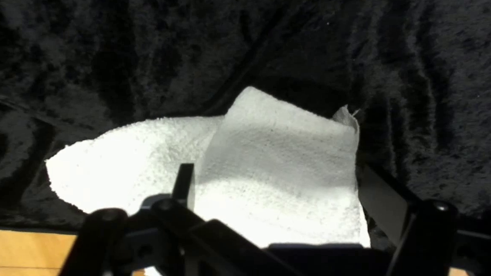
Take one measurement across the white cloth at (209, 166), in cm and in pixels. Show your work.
Physical size: about 20.2 cm
Edge pixels: (46, 168), (354, 166)
Size in the image = sqrt((354 - 46)^2 + (168 - 166)^2) = 308 px
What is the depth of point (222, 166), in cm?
17.4
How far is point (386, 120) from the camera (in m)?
0.200
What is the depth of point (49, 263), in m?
0.291
